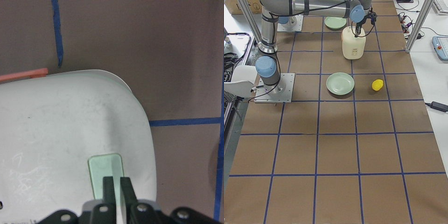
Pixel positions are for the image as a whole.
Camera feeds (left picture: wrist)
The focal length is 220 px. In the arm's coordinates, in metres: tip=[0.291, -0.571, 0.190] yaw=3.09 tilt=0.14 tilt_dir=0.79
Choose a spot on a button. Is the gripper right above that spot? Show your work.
Button: at (106, 168)
Spot straight below the gripper: (118, 125)
Offset right in the picture ≈ -0.008 m
Offset up in the picture ≈ 0.015 m, ignoring height (the point only appears below the landing spot because of the viewpoint)
Picture right, in the arm's axes = (cos(yaw), sin(yaw)) = (cos(3.09), sin(3.09)) = (-0.999, 0.052)
Picture up, in the arm's axes = (-sin(yaw), cos(yaw)) = (-0.052, -0.999)
Move = offset right · picture right + offset up · picture up = -0.008 · (-0.999, 0.052) + 0.015 · (-0.052, -0.999) = (0.007, -0.015) m
Goal = tip + move = (0.291, -0.571) + (0.007, -0.015) = (0.298, -0.586) m
Length of the move = √(0.007² + (-0.015)²) = 0.017 m
Lined up (within 0.02 m)? 0.017 < 0.02, so yes
